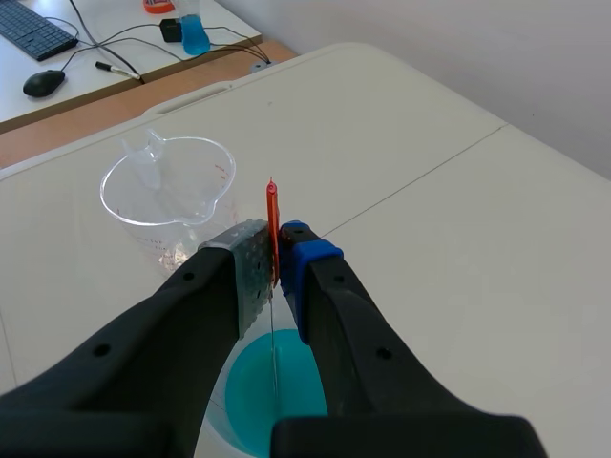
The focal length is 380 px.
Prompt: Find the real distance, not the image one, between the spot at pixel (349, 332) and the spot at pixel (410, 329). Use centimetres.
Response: approx. 24.2 centimetres

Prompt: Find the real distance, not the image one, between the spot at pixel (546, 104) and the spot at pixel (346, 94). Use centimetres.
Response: approx. 30.6 centimetres

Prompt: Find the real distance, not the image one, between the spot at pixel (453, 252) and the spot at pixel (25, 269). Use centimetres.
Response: approx. 38.0 centimetres

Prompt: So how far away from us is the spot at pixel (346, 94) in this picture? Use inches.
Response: approx. 19.0 inches

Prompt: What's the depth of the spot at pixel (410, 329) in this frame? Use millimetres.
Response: approx. 294 millimetres

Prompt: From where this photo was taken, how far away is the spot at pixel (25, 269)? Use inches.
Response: approx. 12.7 inches

